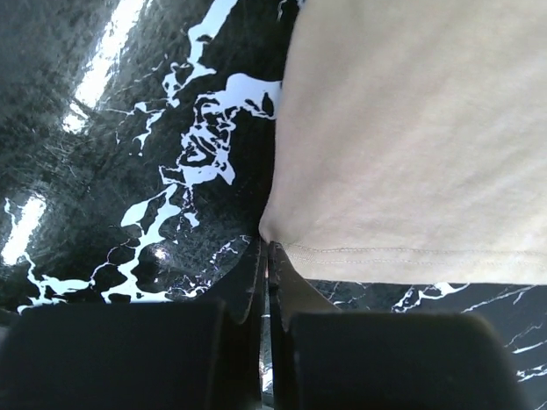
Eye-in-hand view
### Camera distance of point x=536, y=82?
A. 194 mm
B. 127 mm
B

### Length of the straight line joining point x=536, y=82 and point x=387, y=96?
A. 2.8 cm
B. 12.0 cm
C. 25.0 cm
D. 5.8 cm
D

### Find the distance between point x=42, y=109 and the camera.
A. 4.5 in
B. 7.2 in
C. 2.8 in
A

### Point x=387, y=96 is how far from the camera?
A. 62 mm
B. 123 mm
B

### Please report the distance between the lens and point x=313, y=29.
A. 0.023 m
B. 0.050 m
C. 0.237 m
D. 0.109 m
D

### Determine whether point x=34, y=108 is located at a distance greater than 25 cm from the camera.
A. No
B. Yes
A

